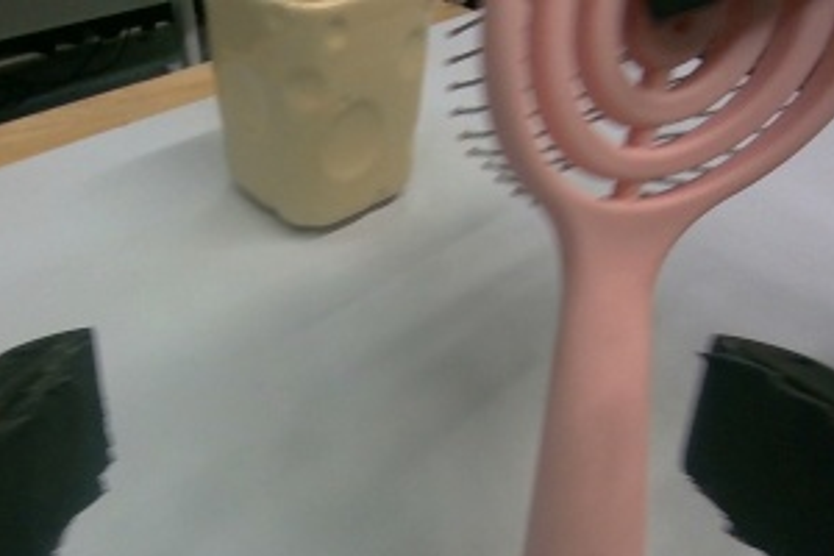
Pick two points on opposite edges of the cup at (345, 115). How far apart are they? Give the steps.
True size: about 9.7 cm
Edges: (221, 115), (418, 115)
Apparent size = 418 - 221 = 197 px
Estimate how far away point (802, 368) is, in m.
0.077
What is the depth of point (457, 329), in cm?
26.7
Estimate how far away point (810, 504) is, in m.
0.072
